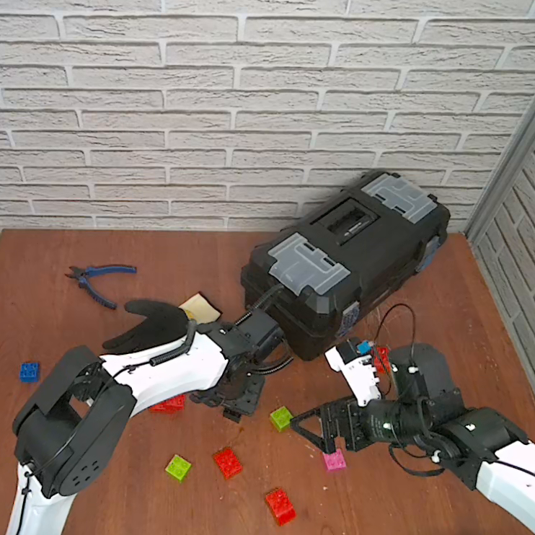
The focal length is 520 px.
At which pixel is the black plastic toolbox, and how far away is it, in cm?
(372, 231), 99.8 cm
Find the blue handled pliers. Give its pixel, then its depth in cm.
(83, 276), 112.5 cm
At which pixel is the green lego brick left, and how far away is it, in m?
(177, 467), 0.868 m
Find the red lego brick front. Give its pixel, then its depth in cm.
(281, 506), 83.2 cm
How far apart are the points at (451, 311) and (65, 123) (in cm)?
88.8
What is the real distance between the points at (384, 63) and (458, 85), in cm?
16.1
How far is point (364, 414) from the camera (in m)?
0.70
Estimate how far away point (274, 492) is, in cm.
85.5
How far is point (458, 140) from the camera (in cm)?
108.7
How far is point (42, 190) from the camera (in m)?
1.19
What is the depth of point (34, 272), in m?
1.15
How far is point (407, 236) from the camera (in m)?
1.00
